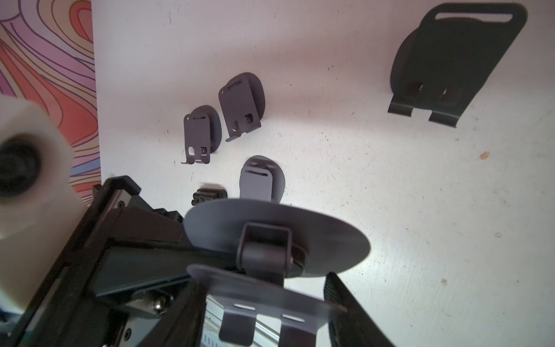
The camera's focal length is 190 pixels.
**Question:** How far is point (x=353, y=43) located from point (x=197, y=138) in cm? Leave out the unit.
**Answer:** 27.3

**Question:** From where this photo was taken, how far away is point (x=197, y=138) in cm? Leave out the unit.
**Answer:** 34.9

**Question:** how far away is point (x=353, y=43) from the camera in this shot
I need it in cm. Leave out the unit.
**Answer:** 24.0

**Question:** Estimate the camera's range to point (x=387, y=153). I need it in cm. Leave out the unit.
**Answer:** 23.6

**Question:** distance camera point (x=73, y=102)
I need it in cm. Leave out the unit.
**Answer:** 55.6

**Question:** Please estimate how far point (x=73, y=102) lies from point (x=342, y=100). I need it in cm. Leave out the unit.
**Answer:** 72.7

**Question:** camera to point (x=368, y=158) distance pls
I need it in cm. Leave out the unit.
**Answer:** 24.7

